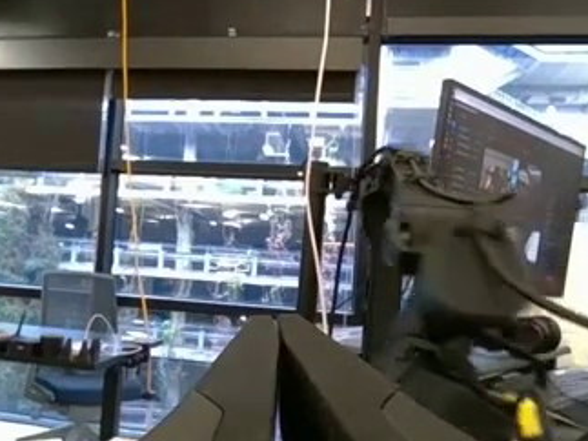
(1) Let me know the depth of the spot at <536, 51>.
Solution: About 3055 mm
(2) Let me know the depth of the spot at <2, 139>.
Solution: About 3133 mm
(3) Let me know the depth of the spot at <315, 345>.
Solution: About 90 mm
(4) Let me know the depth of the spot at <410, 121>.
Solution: About 3068 mm
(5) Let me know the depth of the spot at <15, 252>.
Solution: About 3154 mm
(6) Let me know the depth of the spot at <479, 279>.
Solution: About 365 mm
